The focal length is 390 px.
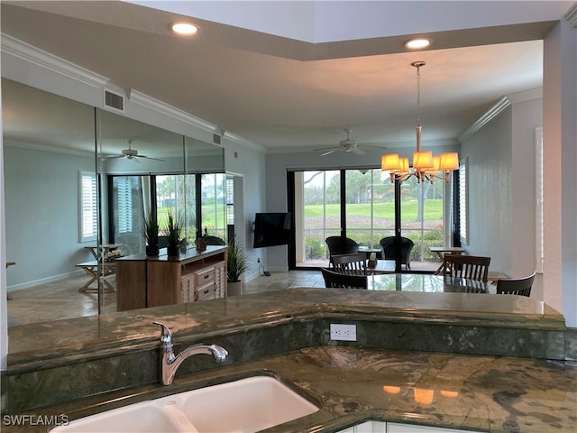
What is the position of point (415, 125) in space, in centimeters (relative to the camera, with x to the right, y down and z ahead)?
(193, -138, 590)

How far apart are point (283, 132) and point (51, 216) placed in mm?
4016

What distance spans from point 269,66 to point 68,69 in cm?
163

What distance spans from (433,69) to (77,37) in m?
2.84

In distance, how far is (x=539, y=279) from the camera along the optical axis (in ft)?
13.0

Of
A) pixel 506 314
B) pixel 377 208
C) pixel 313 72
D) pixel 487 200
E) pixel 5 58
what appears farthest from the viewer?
pixel 377 208

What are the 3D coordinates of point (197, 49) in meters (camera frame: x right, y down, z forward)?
(-0.68, -1.25, 2.89)

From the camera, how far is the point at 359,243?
26.9 ft

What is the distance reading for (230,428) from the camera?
138cm

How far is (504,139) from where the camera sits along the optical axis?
14.7ft

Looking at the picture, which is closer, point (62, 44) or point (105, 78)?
point (62, 44)

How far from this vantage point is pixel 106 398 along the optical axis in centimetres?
124

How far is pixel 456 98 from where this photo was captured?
444cm

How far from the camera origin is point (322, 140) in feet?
23.7

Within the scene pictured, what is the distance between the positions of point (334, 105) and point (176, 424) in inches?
160

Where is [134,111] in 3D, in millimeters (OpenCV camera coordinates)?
(-1608, -1099, 4051)

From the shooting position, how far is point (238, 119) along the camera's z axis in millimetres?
5395

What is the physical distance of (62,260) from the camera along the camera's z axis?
3.10 m

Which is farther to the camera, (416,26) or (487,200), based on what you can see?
(487,200)

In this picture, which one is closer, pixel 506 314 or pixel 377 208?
pixel 506 314

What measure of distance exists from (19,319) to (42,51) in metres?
1.93

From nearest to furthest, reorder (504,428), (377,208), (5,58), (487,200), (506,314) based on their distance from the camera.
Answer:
(504,428) → (506,314) → (5,58) → (487,200) → (377,208)

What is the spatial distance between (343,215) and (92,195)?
5.71 m
